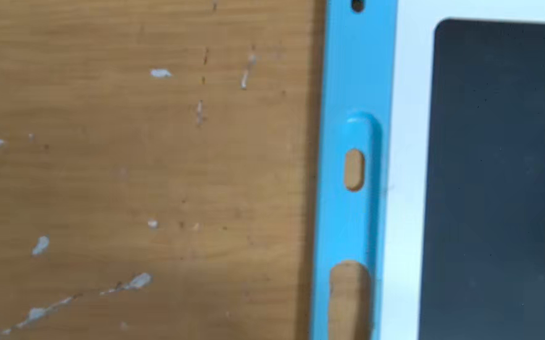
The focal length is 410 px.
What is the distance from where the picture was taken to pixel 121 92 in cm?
10.2

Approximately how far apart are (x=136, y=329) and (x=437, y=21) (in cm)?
9.6

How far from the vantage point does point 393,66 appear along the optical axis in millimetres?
100

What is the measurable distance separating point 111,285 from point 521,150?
9.8 cm

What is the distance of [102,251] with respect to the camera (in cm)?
9.5

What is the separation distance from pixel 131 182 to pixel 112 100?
19 millimetres

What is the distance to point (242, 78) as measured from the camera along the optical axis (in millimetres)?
102

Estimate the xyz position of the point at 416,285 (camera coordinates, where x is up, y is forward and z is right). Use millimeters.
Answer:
(-25, 91, 32)

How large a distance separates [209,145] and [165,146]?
1.1 centimetres

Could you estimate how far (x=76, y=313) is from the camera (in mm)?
93

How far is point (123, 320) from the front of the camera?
0.304 feet

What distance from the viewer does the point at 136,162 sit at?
99 millimetres

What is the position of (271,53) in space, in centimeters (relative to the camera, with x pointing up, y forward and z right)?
(2.5, 10.2, 0.0)

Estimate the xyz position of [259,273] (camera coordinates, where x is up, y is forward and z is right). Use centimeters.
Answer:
(-2.3, 9.4, -0.3)

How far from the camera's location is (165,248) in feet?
0.313

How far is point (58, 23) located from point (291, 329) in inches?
3.46

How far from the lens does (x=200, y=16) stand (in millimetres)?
104

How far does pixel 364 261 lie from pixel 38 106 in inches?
3.33
